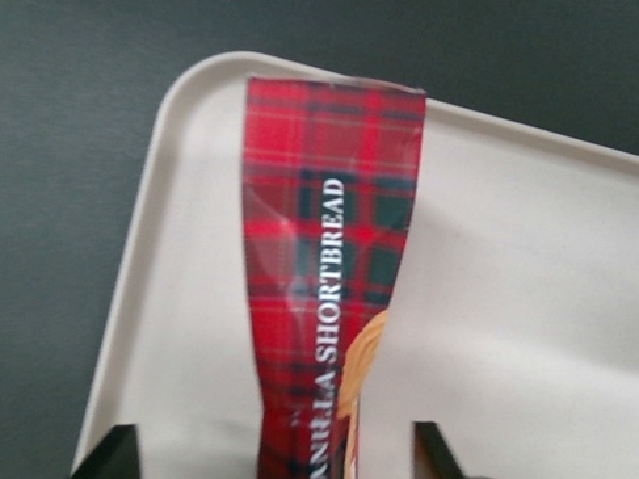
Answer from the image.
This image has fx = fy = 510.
| fingertip distance (the tartan carton @ (327, 378)) (meters) | 0.066 |
